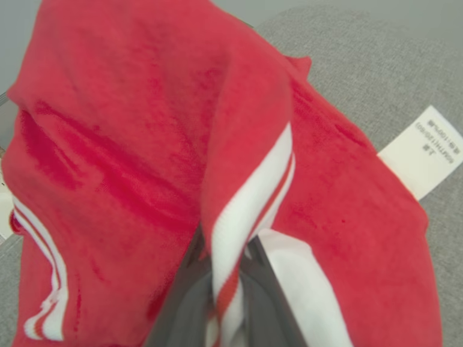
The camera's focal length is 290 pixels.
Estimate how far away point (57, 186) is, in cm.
12.6
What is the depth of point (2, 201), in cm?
52.1
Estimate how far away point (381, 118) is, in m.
0.170
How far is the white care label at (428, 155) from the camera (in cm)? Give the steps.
Real size ≈ 2.5 cm
Endpoints: (404, 129), (447, 176)
Apparent size = √((447 - 404)² + (176 - 129)²) = 64 px
Distance = focal length × real size / apparent size = 290 × 2.5 / 64 = 11.3 cm
